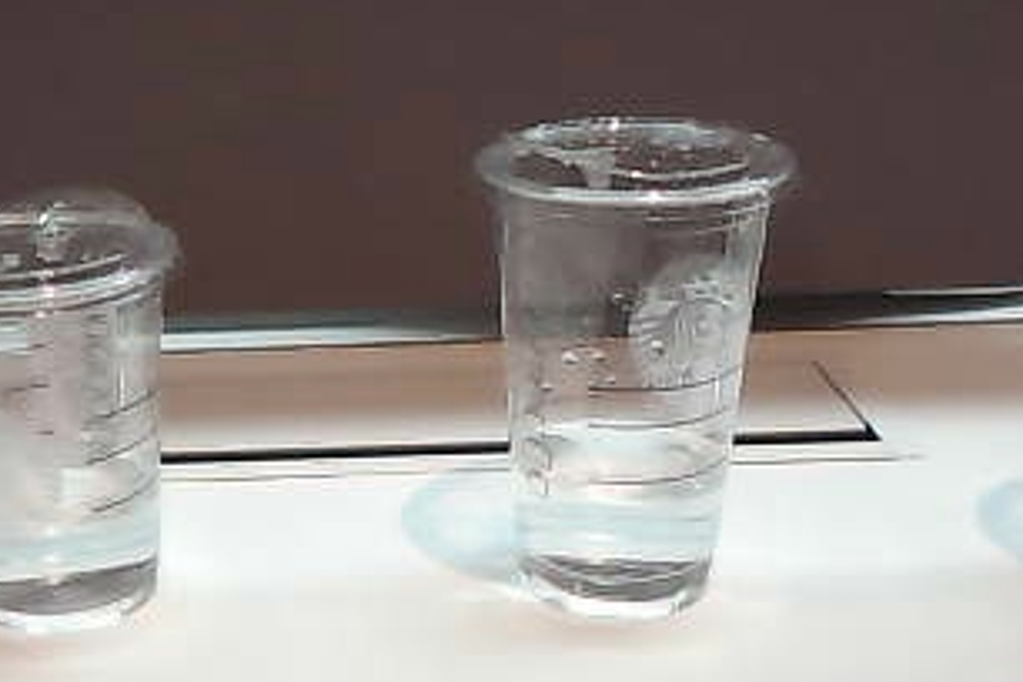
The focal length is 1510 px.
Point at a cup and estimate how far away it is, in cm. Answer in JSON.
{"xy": [633, 222], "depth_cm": 43.5}
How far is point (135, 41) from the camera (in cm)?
68.5
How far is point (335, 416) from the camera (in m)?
0.670
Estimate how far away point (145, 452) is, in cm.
50.0
